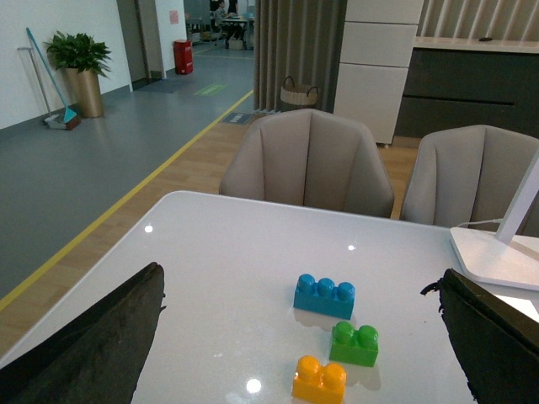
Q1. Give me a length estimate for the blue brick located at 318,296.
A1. 9.0 cm

